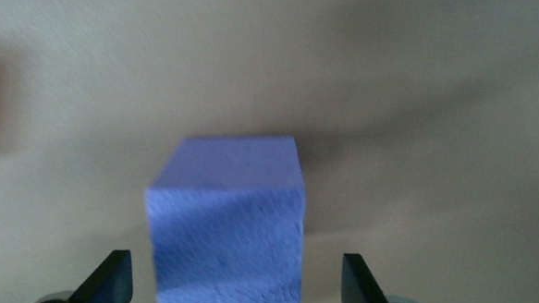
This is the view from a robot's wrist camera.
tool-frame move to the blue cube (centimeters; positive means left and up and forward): 0, 4, -3
